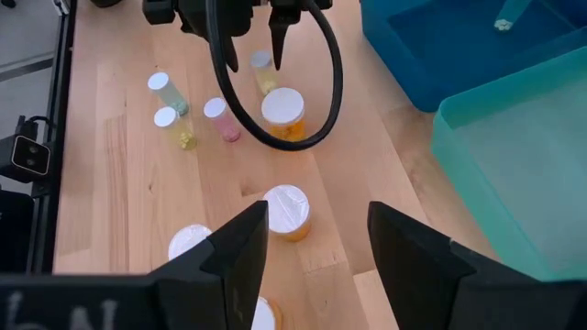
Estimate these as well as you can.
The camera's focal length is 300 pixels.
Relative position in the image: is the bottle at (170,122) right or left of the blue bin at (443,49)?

left

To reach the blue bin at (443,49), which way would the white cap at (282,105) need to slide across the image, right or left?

right

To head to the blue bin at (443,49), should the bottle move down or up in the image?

up

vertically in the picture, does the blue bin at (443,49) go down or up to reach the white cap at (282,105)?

down

